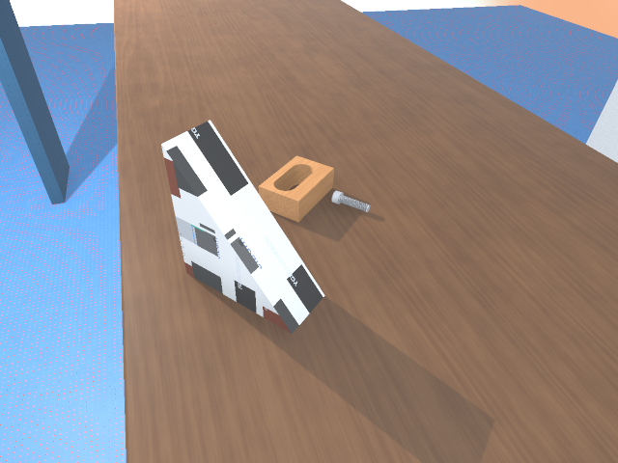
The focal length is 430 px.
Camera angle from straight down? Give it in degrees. 50
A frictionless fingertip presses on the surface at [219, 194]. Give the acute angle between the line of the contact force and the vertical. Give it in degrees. 48
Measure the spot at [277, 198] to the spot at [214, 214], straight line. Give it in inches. 4.8
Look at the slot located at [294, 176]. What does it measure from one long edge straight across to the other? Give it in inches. 0.9
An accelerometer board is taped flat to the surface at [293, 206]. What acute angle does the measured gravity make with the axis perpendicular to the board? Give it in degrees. 90
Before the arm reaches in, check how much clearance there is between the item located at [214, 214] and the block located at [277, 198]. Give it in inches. 2.5
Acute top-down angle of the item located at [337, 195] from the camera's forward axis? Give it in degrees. 61
